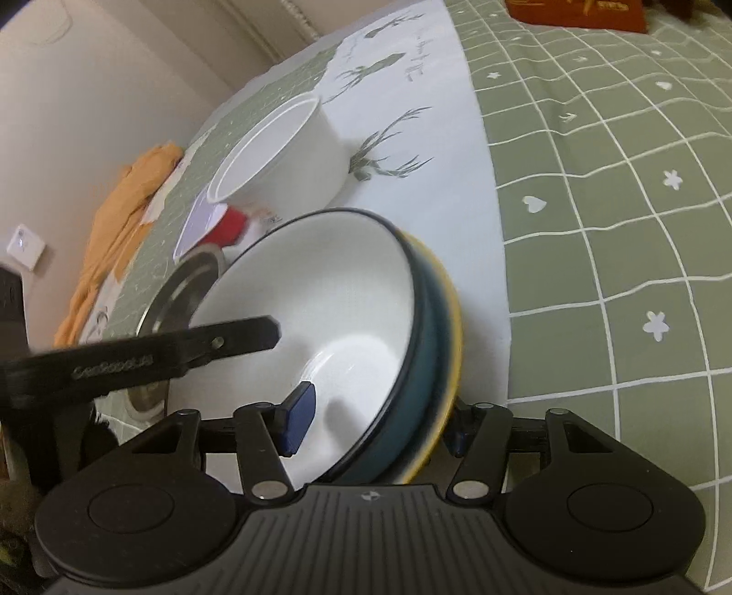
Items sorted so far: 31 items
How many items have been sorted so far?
31 items
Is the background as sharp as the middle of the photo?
No, the far left background looks softer and blurrier than the middle of the photo.
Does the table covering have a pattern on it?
Yes, it has a grid of pale lines with small flower and heart shapes.
From the camera, how far is the blue bowl @ (330, 298) (millimeters)? Leave out the unit.
151
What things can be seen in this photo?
There is a large bowl with a white inside, a white cup or bowl, a dark grey dish, a small red item, an orange cloth, a patterned table covering and black gripper parts.
